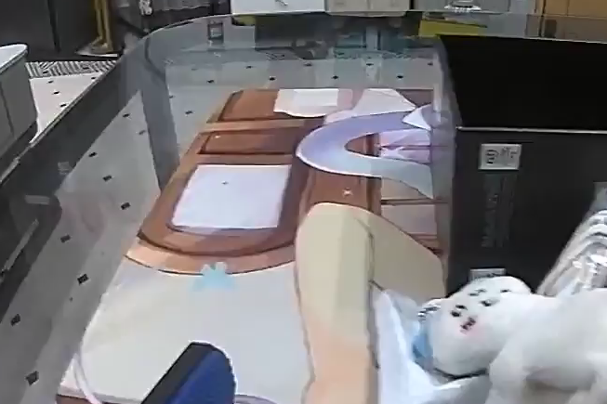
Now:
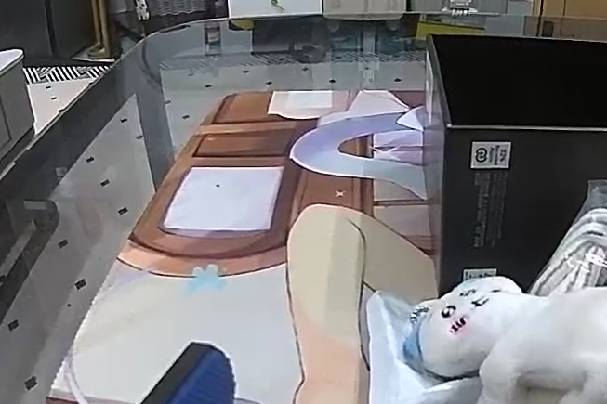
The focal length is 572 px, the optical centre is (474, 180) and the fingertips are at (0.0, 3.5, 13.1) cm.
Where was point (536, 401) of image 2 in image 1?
[545, 400]
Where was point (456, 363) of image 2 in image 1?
[465, 362]
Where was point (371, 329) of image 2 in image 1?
[380, 328]
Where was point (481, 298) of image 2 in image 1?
[490, 298]
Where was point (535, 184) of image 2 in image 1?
[544, 185]
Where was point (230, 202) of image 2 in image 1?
[237, 200]
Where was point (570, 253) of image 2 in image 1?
[577, 254]
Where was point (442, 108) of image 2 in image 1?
[451, 108]
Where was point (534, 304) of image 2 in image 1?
[544, 305]
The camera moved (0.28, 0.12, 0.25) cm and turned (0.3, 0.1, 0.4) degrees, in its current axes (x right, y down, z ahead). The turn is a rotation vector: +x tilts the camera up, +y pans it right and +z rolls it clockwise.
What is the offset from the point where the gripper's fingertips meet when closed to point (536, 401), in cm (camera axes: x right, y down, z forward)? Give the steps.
Same point in image 1: (545, 400)
Lens distortion: large, but it mostly cancels out here
Without the rotation = (545, 400) rotated by (-0.3, -0.1, -0.4) degrees = (546, 403)
Parallax in x = 546 − 536 = 10 px
Pixels from centre = 546 − 474 = 72 px
Depth = (focal length × move right − pixels from centre × move ahead) / parallax = (572 × 0.28 − 72 × 0.25) / 10 = (160.16 − 18) / 10 = 142.16 / 10 = 14.2 cm
Right of the camera ≈ 1.6 cm
Down from the camera ≈ 5.8 cm
From the fingertips = (right, down, depth) − fingertips = (1.6, 5.8, 14.2) − (0.0, 3.5, 13.1) = (1.6, 2.3, 1.1) cm
Is that point where the fingertips would close? no
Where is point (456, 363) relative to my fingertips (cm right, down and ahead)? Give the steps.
Same point in image 1: (465, 362)
Lens distortion: small
Without the rotation = (465, 362) rotated by (-0.3, -0.1, -0.4) degrees = (465, 365)
Parallax in x = 465 − 456 = 9 px, too small to triangulate
Depth by eye ≈ 16.2 cm
Right of the camera ≈ -0.5 cm
Down from the camera ≈ 5.4 cm
From the fingertips = (right, down, depth) − fingertips = (-0.5, 5.4, 16.2) − (0.0, 3.5, 13.1) = (-0.5, 1.9, 3.1) cm
Is that point where the fingertips would close? no
